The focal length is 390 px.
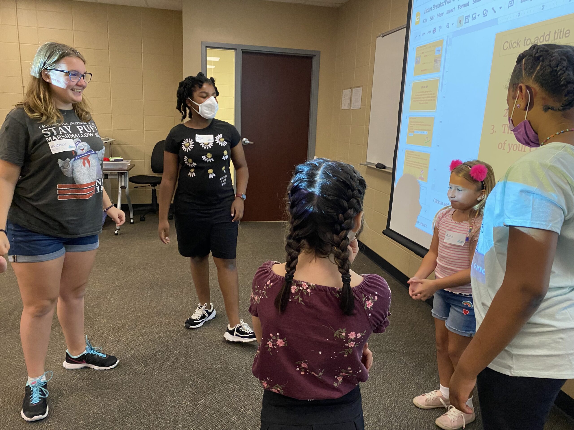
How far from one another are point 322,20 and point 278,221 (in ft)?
8.16

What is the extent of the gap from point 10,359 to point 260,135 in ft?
11.2

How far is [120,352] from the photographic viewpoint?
212 cm

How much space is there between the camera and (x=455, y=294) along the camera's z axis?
157cm

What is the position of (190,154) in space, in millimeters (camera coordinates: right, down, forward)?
(-504, -315, 2027)

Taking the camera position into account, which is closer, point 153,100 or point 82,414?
point 82,414

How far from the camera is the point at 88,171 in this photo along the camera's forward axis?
5.26ft

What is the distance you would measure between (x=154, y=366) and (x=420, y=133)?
207cm

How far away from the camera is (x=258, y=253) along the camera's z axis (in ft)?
12.5

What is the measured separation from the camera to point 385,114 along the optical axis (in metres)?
3.42

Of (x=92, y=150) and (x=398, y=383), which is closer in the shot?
(x=92, y=150)

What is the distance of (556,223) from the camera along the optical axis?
71 centimetres

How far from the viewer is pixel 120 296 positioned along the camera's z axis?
280 centimetres

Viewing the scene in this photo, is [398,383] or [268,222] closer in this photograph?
[398,383]

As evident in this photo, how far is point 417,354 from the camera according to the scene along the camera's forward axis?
2.20 meters

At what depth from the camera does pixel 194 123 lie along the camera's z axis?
208cm

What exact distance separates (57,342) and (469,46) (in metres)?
2.77

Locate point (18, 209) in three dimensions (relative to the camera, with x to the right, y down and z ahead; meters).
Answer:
(-1.04, -0.02, 1.51)

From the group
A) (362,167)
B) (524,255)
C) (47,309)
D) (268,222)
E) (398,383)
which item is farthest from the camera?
(268,222)

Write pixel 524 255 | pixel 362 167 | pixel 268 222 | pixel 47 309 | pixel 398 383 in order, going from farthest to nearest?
pixel 268 222, pixel 362 167, pixel 398 383, pixel 47 309, pixel 524 255

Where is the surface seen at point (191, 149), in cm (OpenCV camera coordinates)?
(-50, -34, 202)

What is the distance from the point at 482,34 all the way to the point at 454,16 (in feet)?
0.92

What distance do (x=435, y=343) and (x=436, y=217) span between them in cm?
98
